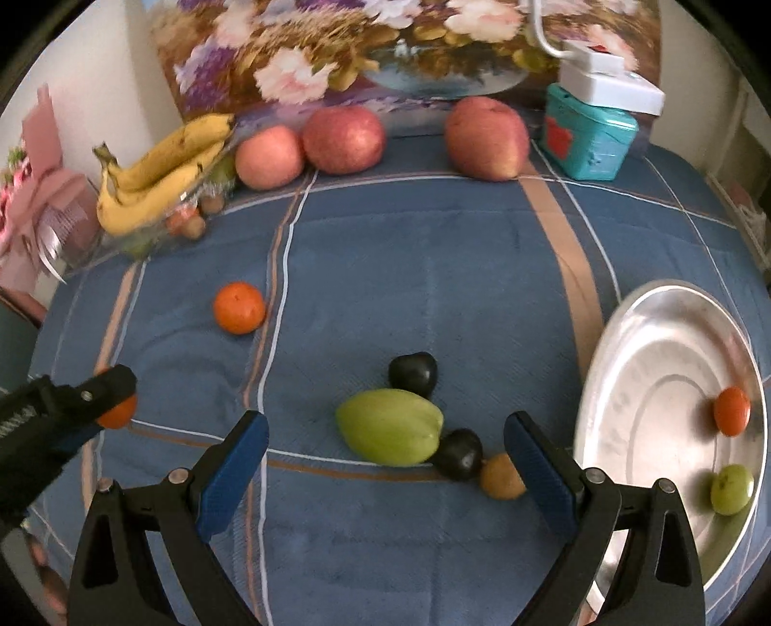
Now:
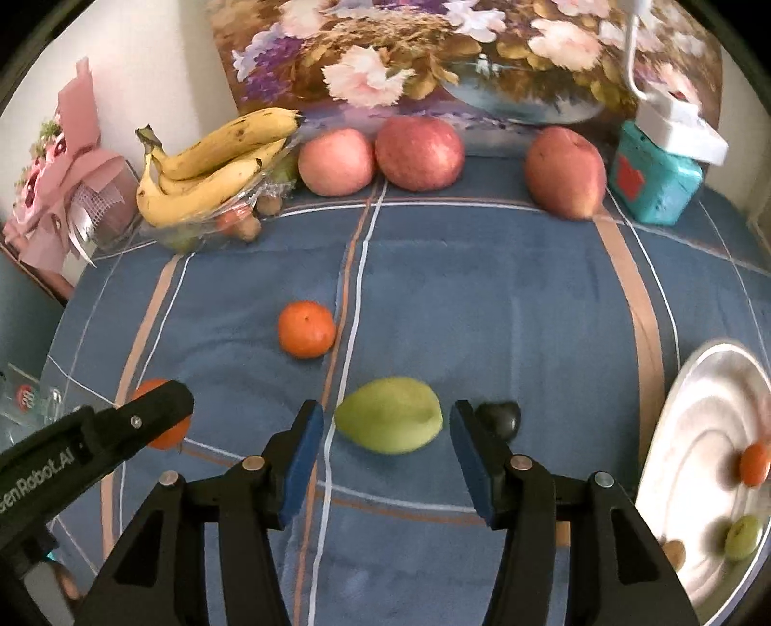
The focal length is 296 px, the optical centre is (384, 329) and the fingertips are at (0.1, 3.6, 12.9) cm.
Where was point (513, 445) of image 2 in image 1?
[433, 398]
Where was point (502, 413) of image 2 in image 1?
[415, 366]
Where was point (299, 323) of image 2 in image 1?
[231, 302]
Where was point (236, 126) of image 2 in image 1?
[178, 135]
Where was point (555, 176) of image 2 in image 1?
[471, 142]
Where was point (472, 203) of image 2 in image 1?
[394, 179]
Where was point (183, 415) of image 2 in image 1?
[127, 393]
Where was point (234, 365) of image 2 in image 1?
[183, 350]
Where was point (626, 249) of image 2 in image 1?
[554, 203]
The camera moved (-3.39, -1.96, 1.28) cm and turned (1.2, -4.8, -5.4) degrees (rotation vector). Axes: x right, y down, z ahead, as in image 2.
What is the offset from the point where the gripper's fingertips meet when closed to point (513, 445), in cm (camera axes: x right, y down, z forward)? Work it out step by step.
Match in image 1: (433, 398)
Lens distortion: too large to triangulate
Depth by eye ≈ 14.4 cm
Right of the camera ≈ 7.2 cm
Down from the camera ≈ 6.4 cm
Offset = (right, down, depth) - fingertips = (7.2, 6.4, 14.4) - (0.1, 3.6, 12.9) = (7.1, 2.8, 1.5) cm
Between the fingers? no
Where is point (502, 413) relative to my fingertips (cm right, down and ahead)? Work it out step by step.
Match in image 1: (415, 366)
Lens distortion: too large to triangulate
Depth by eye ≈ 13.7 cm
Right of the camera ≈ 6.0 cm
Down from the camera ≈ 4.2 cm
Offset = (right, down, depth) - fingertips = (6.0, 4.2, 13.7) - (0.1, 3.6, 12.9) = (5.9, 0.6, 0.8) cm
Between the fingers? no
